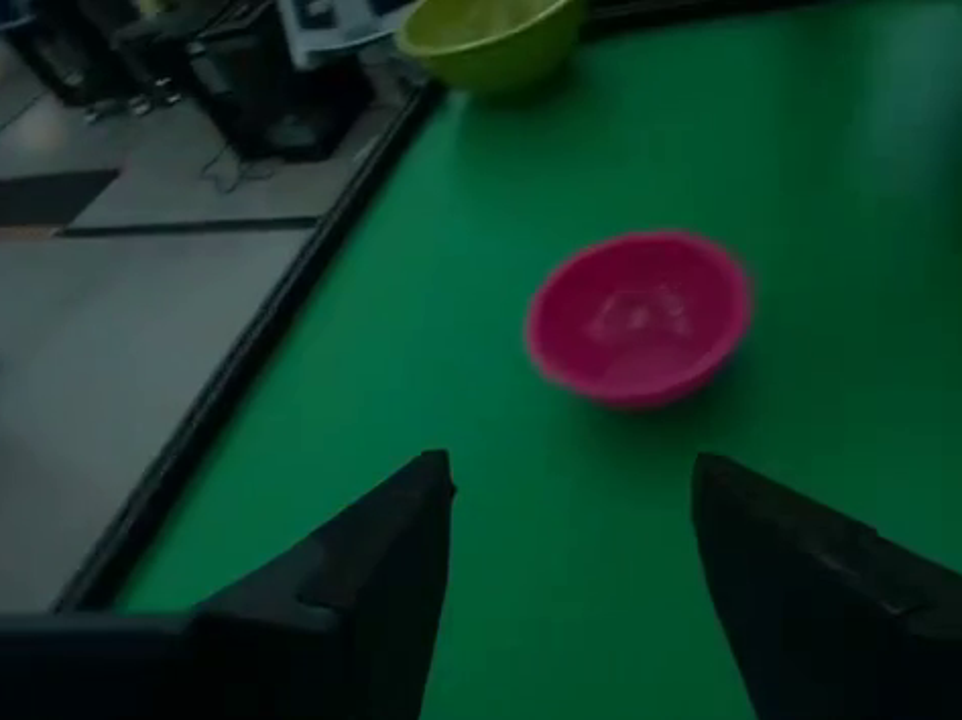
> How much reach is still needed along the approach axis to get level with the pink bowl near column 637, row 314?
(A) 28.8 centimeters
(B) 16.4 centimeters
(A) 28.8 centimeters
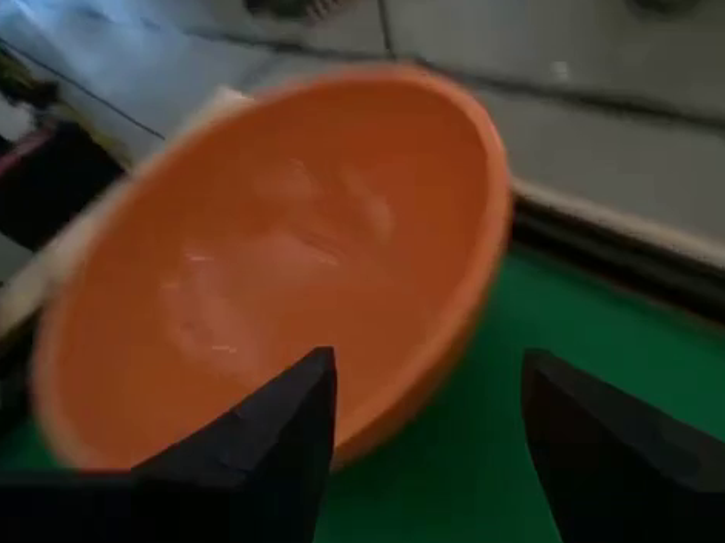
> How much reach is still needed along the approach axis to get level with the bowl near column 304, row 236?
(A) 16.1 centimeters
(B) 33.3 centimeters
(A) 16.1 centimeters
